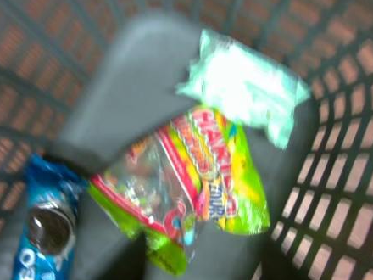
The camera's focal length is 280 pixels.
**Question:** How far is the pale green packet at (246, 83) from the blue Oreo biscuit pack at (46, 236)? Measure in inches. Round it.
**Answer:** Around 9 in.

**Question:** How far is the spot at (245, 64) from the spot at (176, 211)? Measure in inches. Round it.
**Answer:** Around 6 in.

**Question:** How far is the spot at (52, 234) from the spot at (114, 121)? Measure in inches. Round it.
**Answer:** Around 5 in.

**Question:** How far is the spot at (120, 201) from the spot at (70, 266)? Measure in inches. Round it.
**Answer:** Around 3 in.

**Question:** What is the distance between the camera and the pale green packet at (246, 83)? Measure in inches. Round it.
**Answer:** The camera is 10 in from the pale green packet at (246, 83).

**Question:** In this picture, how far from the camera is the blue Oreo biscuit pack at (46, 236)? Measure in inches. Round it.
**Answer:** Looks like 9 in.

